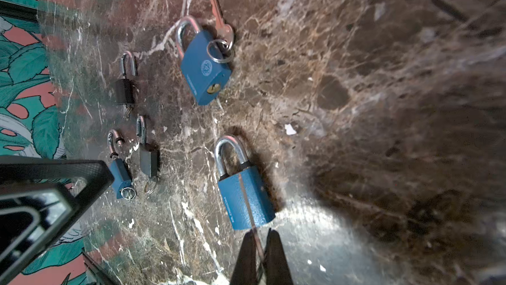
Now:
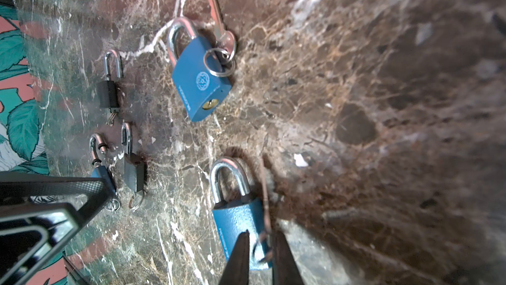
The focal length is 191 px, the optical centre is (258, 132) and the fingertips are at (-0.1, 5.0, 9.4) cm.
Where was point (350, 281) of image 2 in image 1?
[334, 230]
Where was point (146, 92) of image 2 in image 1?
[158, 86]
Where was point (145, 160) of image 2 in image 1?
[158, 148]
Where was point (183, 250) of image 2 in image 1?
[193, 226]
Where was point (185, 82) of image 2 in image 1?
[192, 71]
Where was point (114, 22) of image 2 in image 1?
[129, 26]
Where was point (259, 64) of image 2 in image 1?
[253, 50]
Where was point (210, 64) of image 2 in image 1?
[212, 53]
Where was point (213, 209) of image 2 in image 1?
[219, 183]
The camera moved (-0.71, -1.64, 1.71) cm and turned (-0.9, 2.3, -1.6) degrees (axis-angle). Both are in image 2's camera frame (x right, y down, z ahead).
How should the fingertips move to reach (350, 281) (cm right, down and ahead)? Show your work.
Match in image 1: (334, 230)
Lens distortion: small
Without the rotation = (334, 230) rotated by (0.9, -2.3, 1.6) degrees = (322, 227)
Disparity in y = 227 - 281 = -54 px
Pixels from centre = 227 - 132 = 95 px
Depth = (focal length * move down - pixels from centre * move ahead) / disparity = (191 * (-1.64) - 95 * 1.71) / (-54) = (-313.24 - 162.45) / (-54) = -475.69 / (-54) = 8.8 cm
Right of the camera ~ 4.3 cm
Down from the camera ~ 6.4 cm
From the fingertips = (right, down, depth) - fingertips = (4.3, 6.4, 8.8) - (-0.1, 5.0, 9.4) = (4.4, 1.4, -0.6) cm
Would closing now pinch that exact spot? maybe
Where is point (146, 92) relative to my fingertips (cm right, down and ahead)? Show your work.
Match in image 1: (158, 86)
Lens distortion: small
Without the rotation = (158, 86) rotated by (0.9, -2.3, 1.6) degrees = (149, 79)
Disparity in y = 79 - 92 = -13 px
Pixels from centre = 79 - 132 = -53 px
Depth = (focal length * move down - pixels from centre * move ahead) / disparity = (191 * (-1.64) - (-53) * 1.71) / (-13) = (-313.24 - (-90.63)) / (-13) = -222.61 / (-13) = 17.1 cm
Right of the camera ~ -10.1 cm
Down from the camera ~ -3.4 cm
From the fingertips = (right, down, depth) - fingertips = (-10.1, -3.4, 17.1) - (-0.1, 5.0, 9.4) = (-10.0, -8.4, 7.7) cm
Would closing now pinch that exact spot? no
